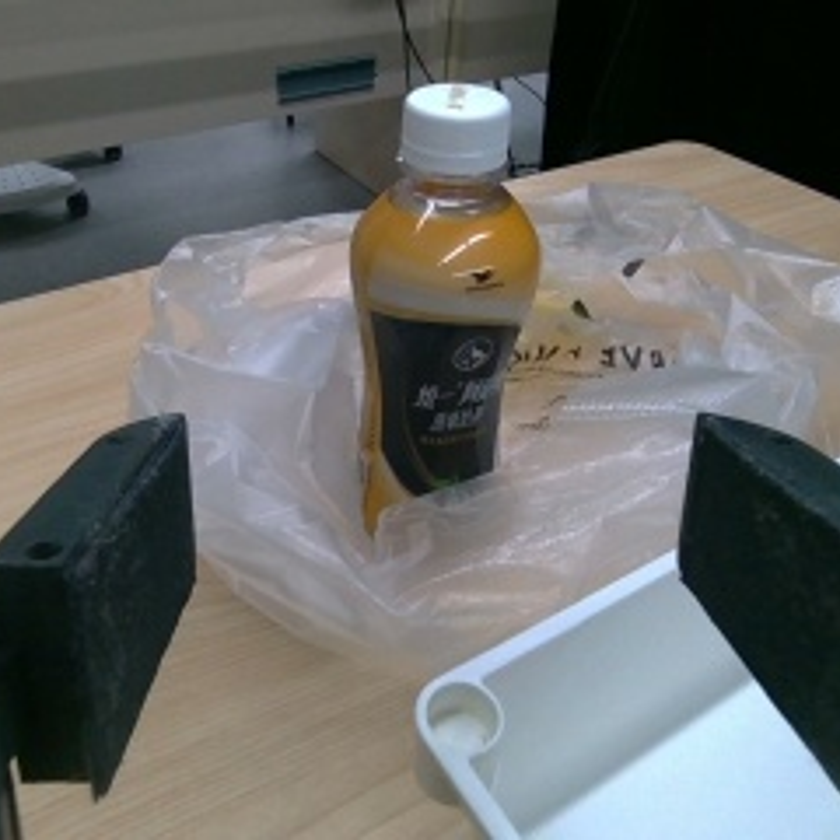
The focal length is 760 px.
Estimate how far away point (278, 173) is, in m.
2.016
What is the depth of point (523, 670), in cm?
17.8
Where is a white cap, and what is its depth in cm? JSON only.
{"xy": [456, 113], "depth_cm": 19.8}
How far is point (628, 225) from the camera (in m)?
0.341
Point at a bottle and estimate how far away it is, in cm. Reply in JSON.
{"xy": [446, 253], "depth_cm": 21.3}
